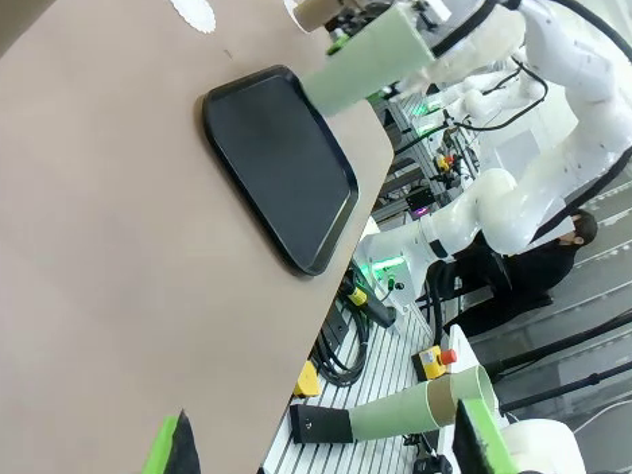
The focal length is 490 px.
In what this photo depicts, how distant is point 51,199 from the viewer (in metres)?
0.326

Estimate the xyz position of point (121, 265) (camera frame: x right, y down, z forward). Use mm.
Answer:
(-153, 22, 364)

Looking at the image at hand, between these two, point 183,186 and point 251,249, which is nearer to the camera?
point 183,186

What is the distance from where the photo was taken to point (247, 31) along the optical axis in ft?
2.427

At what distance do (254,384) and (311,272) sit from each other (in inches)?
7.30

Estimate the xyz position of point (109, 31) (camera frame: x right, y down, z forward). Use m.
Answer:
(-0.215, -0.214, 0.446)

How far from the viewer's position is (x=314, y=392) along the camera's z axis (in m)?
0.738

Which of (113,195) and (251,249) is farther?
(251,249)

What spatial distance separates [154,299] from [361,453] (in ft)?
1.905

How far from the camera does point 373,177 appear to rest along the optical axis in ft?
3.218

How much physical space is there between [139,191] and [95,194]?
0.050m

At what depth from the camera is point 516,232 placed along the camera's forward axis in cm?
95.4

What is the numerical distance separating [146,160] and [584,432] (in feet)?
11.005

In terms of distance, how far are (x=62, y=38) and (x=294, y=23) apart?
25.58 inches

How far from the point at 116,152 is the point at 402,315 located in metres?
0.922

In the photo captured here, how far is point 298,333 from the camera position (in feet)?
1.758

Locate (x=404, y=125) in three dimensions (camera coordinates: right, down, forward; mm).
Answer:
(454, -573, 2434)

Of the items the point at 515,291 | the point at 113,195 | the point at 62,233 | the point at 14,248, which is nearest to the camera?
the point at 14,248

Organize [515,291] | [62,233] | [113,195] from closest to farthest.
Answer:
[62,233]
[113,195]
[515,291]

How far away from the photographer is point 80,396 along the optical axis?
287 millimetres

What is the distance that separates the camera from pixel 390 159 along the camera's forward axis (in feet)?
3.747

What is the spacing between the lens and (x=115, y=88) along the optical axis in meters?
0.428

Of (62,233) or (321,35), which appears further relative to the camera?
(321,35)
